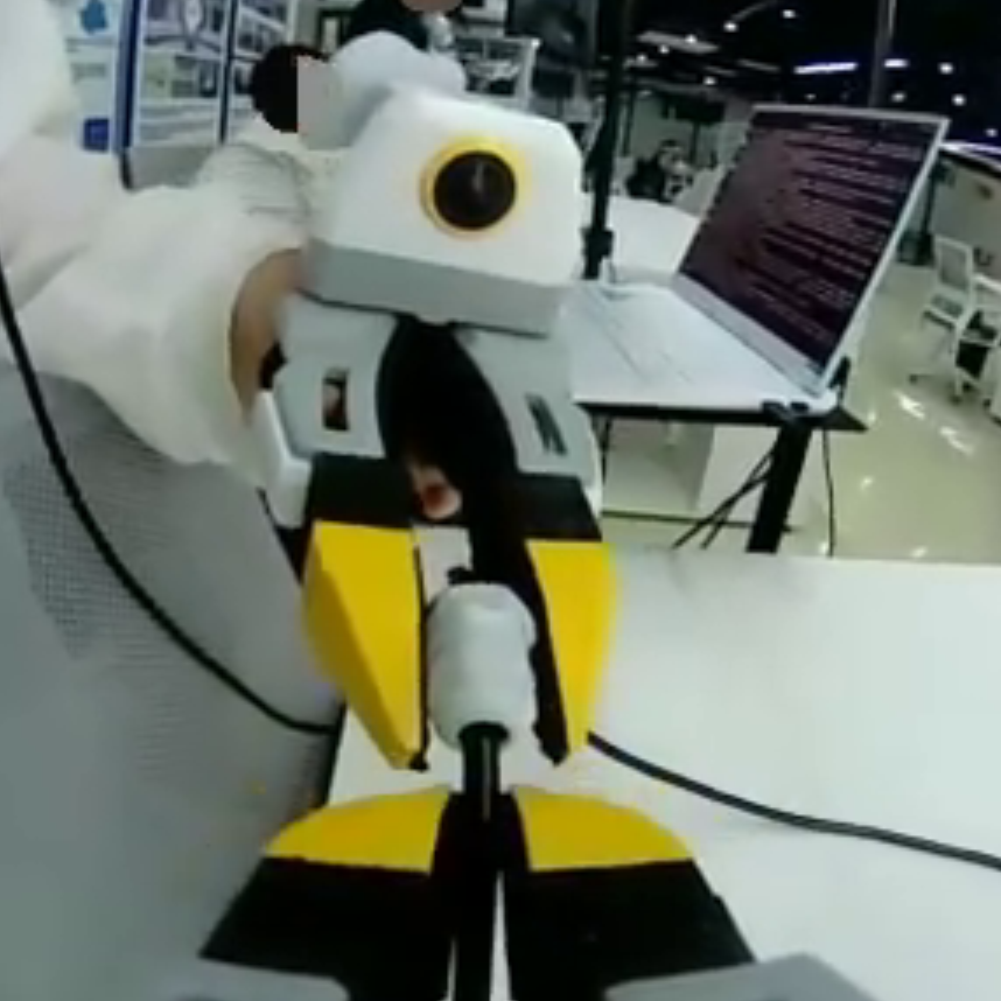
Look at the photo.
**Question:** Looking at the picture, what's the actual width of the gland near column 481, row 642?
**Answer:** 1.8 cm

